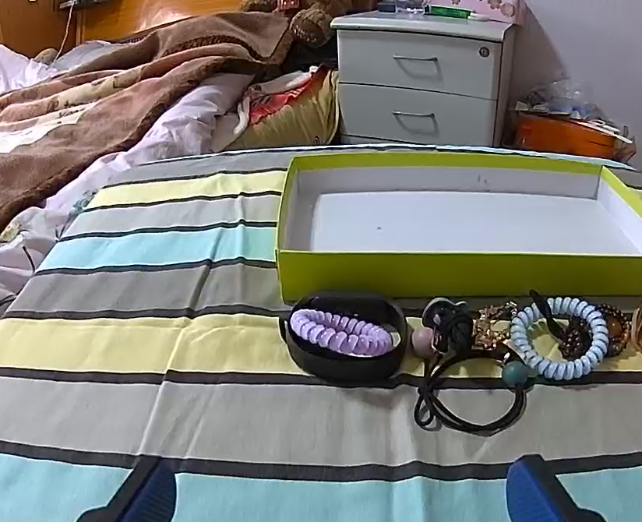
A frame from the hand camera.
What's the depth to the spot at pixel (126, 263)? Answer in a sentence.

Looking through the camera, the spot at pixel (126, 263) is about 329 mm away.

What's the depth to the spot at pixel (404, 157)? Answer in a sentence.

Looking through the camera, the spot at pixel (404, 157) is about 387 mm away.

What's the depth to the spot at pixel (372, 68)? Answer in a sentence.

Looking through the camera, the spot at pixel (372, 68) is about 1081 mm away.

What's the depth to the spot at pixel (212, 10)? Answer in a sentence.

Looking through the camera, the spot at pixel (212, 10) is about 1624 mm away.

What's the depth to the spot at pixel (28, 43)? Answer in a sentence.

Looking through the camera, the spot at pixel (28, 43) is about 1707 mm away.

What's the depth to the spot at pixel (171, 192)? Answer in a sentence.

Looking through the camera, the spot at pixel (171, 192) is about 425 mm away.

